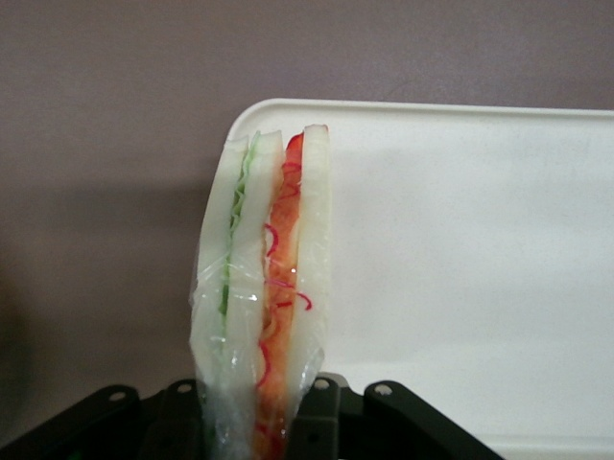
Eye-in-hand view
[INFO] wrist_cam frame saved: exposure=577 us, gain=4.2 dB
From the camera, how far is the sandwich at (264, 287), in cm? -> approximately 13.1 cm
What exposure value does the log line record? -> 577 us
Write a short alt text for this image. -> Wrapped sandwich held above a white tray
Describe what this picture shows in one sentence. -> A black gripper holds a plastic-wrapped sandwich with green and red-orange fillings over the edge of a white tray on a greyish surface.
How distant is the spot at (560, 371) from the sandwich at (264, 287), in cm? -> approximately 26.8 cm
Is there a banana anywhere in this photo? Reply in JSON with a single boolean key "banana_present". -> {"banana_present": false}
